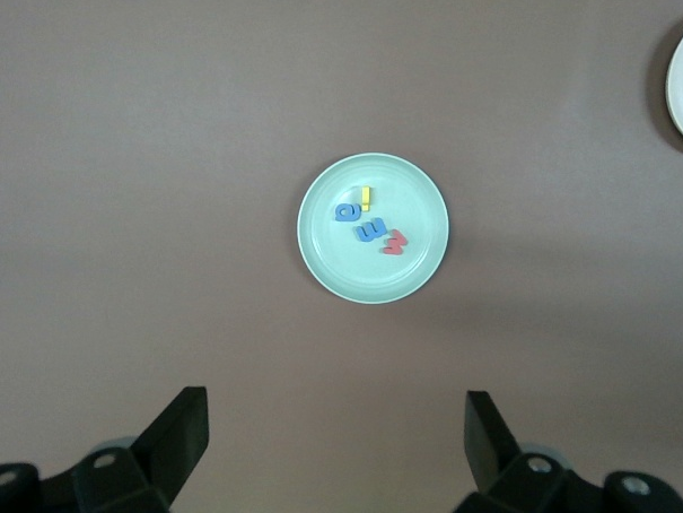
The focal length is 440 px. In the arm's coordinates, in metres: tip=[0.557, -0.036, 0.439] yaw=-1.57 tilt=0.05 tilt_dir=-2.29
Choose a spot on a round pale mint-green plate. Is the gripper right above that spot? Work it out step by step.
Round pale mint-green plate: at (355, 269)
Spot straight below the gripper: (346, 254)
Gap right in the picture ≈ 0.012 m
Gap up in the picture ≈ -0.022 m
Picture right, in the arm's axes = (cos(yaw), sin(yaw)) = (cos(-1.57), sin(-1.57)) = (0.001, -1.000)
Picture up, in the arm's axes = (-sin(yaw), cos(yaw)) = (1.000, 0.001)
Move = gap right * picture right + gap up * picture up = 0.012 * (0.001, -1.000) + (-0.022) * (1.000, 0.001) = (-0.022, -0.012) m
New position = tip + move = (0.557, -0.036) + (-0.022, -0.012) = (0.535, -0.048) m
Length of the move = sqrt((-0.022)^2 + (-0.012)^2) = 0.025 m
Lined up (within 0.02 m)? 0.025 >= 0.02, so no
